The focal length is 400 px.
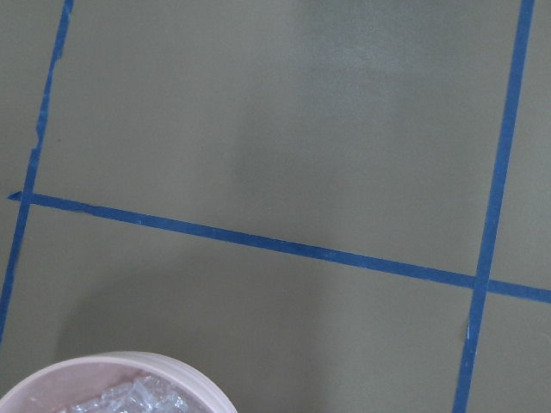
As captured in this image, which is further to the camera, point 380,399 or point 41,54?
point 41,54

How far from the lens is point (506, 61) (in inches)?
12.80

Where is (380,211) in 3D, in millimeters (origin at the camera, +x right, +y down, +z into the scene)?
(86, 5, 330)

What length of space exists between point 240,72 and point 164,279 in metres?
0.193

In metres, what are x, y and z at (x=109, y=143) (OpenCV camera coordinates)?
(-0.151, -0.056, 0.360)

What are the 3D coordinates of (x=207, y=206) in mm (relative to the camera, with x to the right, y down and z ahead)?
(-60, 2, 347)

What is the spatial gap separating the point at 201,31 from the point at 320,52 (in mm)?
108

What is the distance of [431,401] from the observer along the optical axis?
31.7 centimetres

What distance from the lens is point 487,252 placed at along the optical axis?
31.8cm

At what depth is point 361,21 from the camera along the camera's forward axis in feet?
1.119

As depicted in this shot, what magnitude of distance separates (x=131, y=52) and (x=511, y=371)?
0.420 m

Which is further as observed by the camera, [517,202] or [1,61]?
[1,61]

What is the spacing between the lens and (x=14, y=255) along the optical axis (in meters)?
0.365

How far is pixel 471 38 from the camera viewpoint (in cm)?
33.0

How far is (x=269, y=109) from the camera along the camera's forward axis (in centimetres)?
34.5

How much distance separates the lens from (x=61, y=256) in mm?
360

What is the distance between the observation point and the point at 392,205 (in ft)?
1.079

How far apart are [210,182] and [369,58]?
0.173 meters

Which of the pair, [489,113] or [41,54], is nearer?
[489,113]

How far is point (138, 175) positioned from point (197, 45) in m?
0.129

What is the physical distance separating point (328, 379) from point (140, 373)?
15.3cm
